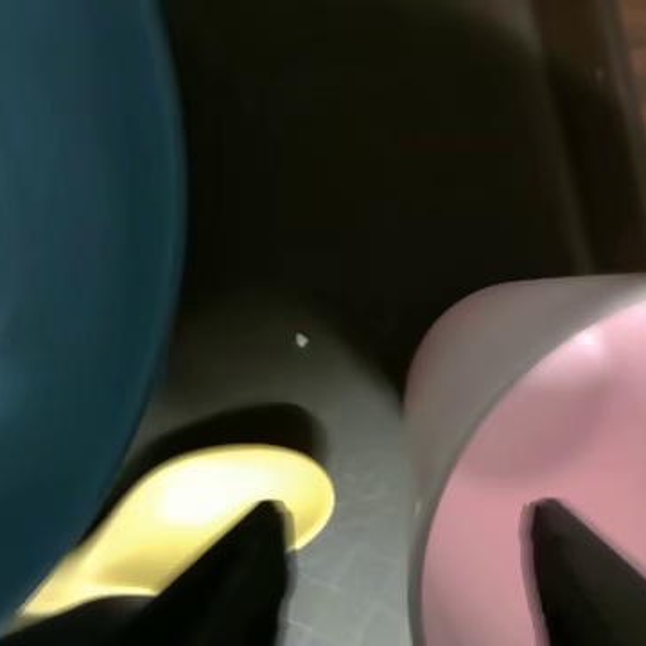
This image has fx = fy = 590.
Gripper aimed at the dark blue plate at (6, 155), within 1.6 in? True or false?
False.
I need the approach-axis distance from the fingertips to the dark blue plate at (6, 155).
0.060 m.
